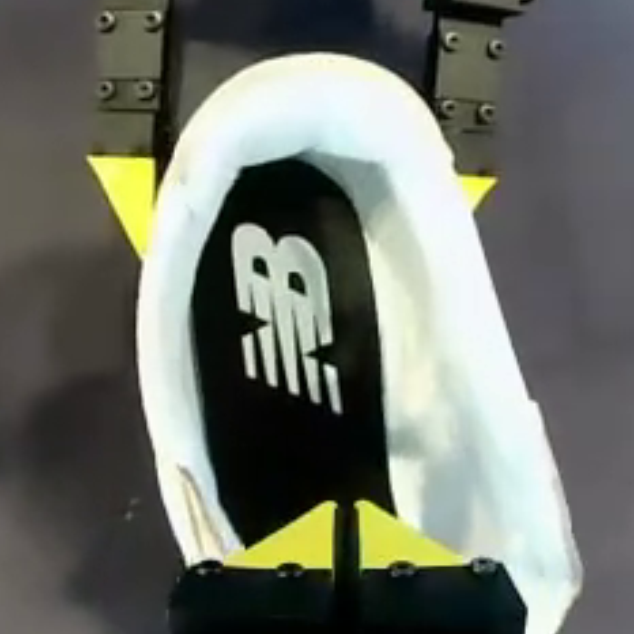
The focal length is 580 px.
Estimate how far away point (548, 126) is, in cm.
23.6
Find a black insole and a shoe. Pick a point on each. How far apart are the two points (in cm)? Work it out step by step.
Black insole: at (284, 314), depth ≈ 17.0 cm
Shoe: at (327, 355), depth ≈ 17.4 cm
Gap across the image ≈ 1.8 cm
Depth gap = 17.4 - 17.0 = 0.4 cm
Straight-line distance = √(gap across the image² + depth gap²) = √(1.8² + 0.4²) = 1.8 cm
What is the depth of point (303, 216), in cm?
17.4
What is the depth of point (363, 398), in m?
0.178
